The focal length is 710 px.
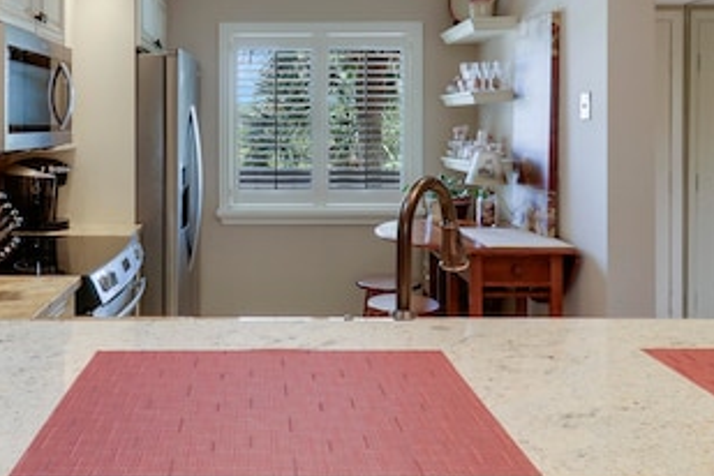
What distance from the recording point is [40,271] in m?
2.60

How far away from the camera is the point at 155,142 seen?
11.0 feet

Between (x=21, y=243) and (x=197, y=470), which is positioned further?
(x=21, y=243)

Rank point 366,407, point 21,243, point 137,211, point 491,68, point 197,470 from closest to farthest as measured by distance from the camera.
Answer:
1. point 197,470
2. point 366,407
3. point 21,243
4. point 137,211
5. point 491,68

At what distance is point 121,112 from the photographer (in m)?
3.31

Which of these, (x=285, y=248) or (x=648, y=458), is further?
(x=285, y=248)

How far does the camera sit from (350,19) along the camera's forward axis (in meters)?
4.55

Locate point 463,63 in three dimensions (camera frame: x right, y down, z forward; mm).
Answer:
(668, -1136, 4603)

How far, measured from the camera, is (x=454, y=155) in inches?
174

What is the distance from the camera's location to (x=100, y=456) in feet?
2.35

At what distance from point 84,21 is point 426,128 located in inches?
91.9

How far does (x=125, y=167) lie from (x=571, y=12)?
219cm

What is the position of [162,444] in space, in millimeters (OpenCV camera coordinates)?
(-206, 214, 753)

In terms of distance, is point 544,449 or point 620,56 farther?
point 620,56

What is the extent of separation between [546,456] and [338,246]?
13.0 ft

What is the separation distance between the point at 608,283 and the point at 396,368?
2255 mm

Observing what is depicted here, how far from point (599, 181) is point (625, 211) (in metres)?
0.15

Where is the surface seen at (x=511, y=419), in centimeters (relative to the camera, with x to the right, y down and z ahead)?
(17, 20, 87)

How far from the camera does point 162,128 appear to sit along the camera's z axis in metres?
3.34

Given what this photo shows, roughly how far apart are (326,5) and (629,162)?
7.62 feet

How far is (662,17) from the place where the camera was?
14.7ft

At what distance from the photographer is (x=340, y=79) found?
15.1 feet

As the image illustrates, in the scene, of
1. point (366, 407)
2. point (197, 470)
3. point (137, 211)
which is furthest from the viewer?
point (137, 211)
